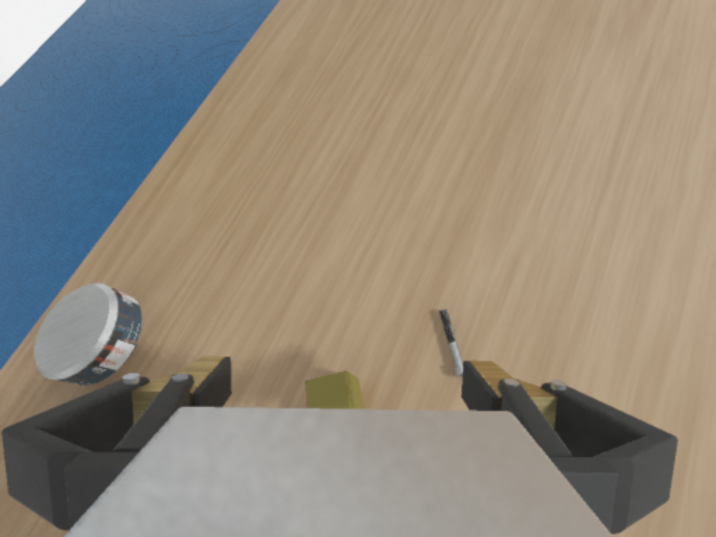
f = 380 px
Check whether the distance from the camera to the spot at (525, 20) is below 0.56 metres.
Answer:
yes
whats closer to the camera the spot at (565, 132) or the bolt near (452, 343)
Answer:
the bolt near (452, 343)
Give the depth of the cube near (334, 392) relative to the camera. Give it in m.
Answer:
~0.231 metres
